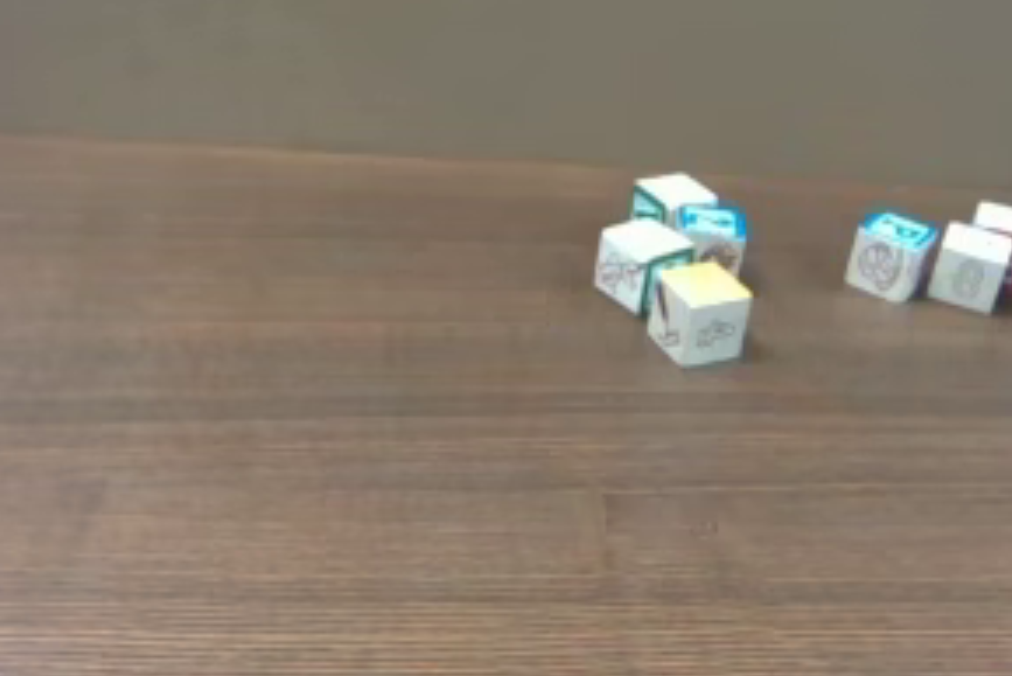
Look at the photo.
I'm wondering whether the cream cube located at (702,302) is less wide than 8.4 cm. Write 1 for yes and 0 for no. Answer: 1
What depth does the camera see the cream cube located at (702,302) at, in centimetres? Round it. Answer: 46
